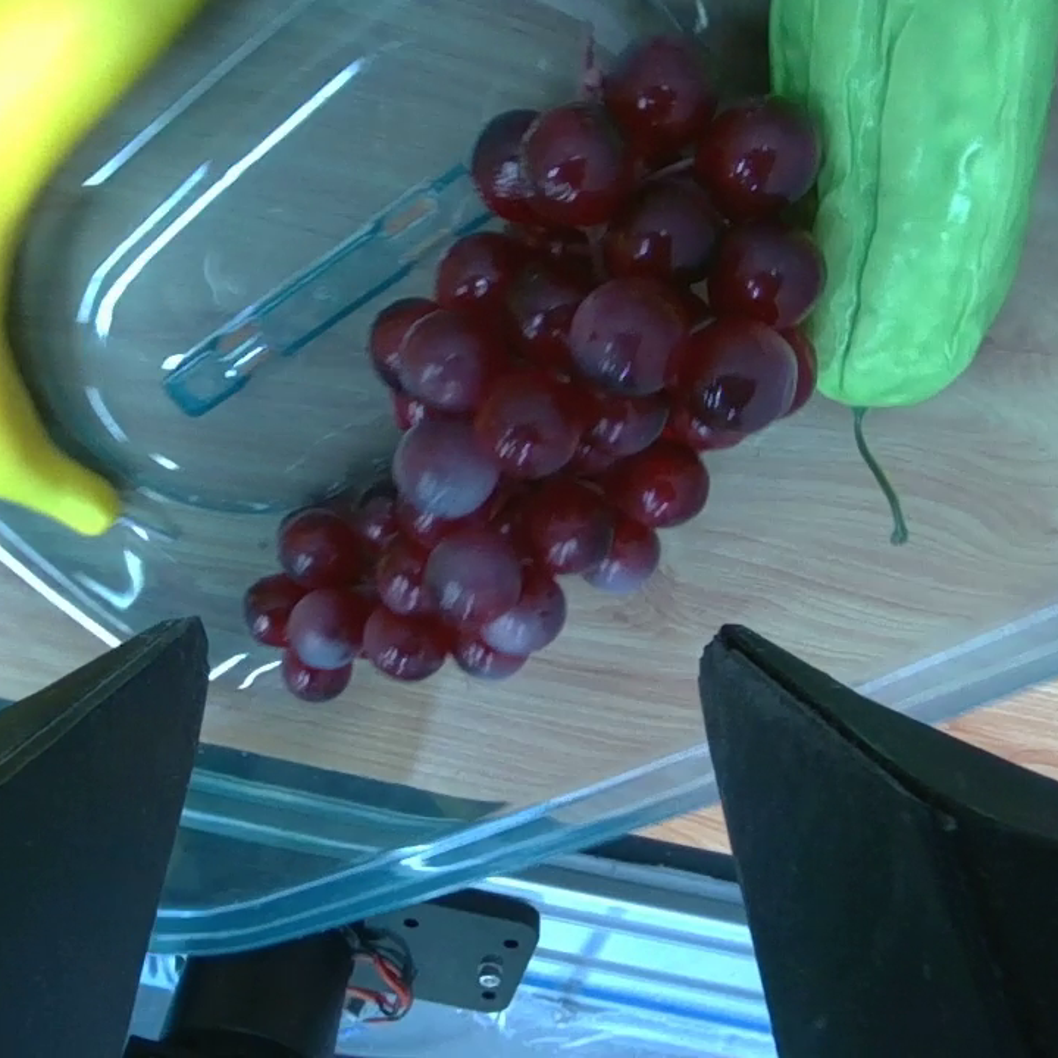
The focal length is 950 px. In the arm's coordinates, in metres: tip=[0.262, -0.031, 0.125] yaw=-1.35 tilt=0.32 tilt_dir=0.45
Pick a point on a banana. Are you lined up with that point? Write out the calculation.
Banana: pixel (28, 63)
Going straight down, the gripper lands at: (465, 495)
Error right in the image ≈ -0.085 m
Error up in the image ≈ 0.073 m
Image right, in the arm's axes = (cos(yaw), sin(yaw)) = (cos(-1.35), sin(-1.35)) = (0.219, -0.976)
Image up, in the arm's axes = (-sin(yaw), cos(yaw)) = (0.976, 0.219)
Move = error right · image right + error up · image up = -0.085 · (0.219, -0.976) + 0.073 · (0.976, 0.219) = (0.053, 0.099) m
Goal = tip + move = (0.262, -0.031) + (0.053, 0.099) = (0.315, 0.068) m
Distance to move = √(0.053² + 0.099²) = 0.112 m
Lined up (within 0.02 m)? 0.112 ≥ 0.02, so no
